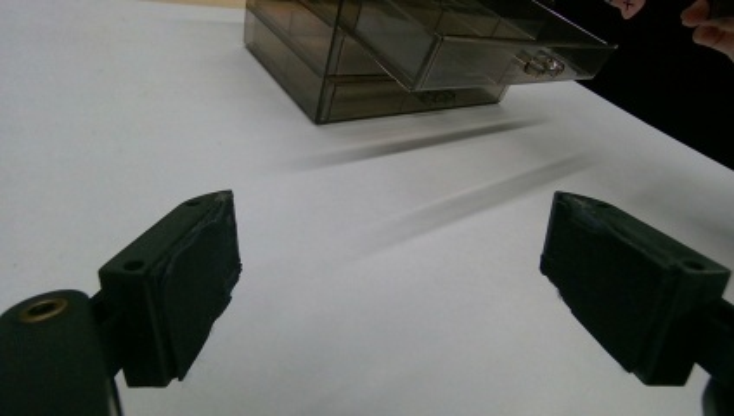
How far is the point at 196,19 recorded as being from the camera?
0.353 m

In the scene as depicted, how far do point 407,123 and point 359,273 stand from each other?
17.1 cm

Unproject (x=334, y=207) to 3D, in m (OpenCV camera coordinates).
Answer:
(-0.019, -0.001, 0.217)

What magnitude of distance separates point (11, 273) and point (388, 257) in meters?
0.157

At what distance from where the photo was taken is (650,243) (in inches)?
2.88

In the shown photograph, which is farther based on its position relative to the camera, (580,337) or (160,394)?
(580,337)

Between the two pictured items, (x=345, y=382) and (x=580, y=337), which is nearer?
(x=345, y=382)

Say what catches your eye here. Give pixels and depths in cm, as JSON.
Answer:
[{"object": "drawer", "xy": [485, 45], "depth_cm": 20.4}, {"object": "box", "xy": [347, 89], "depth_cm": 26.8}]

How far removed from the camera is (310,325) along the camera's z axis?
16.0cm

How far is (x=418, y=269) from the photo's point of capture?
200 mm

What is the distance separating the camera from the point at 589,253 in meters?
0.086

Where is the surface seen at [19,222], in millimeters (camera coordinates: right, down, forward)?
(-145, 6, 156)

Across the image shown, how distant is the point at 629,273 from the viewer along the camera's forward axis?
7.5 cm

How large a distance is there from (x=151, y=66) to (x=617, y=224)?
0.304 m

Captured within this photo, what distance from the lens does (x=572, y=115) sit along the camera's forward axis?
45.5 centimetres

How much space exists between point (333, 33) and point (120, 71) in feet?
0.492

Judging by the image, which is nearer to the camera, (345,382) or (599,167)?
(345,382)

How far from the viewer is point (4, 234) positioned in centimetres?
15.0
